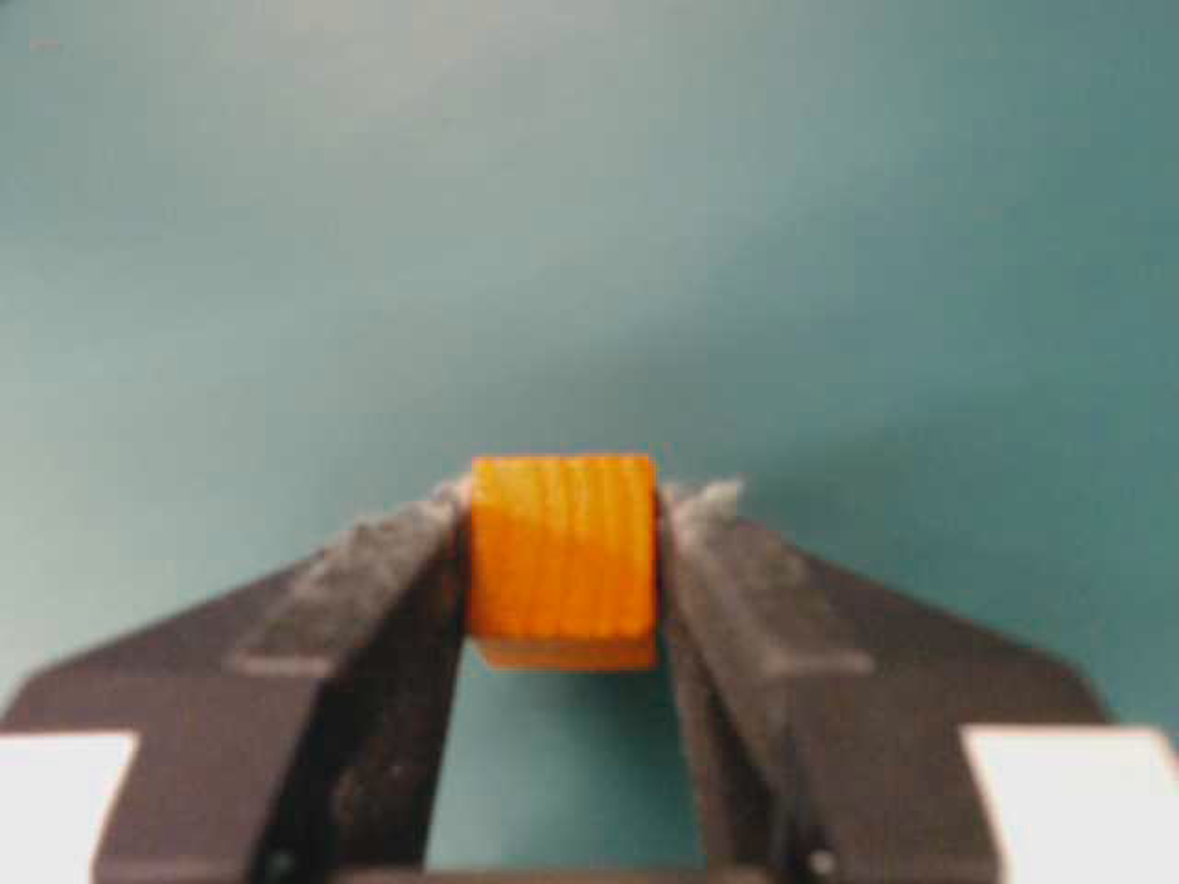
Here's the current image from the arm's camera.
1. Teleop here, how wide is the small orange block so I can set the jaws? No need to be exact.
Around 2 cm, I'd say.
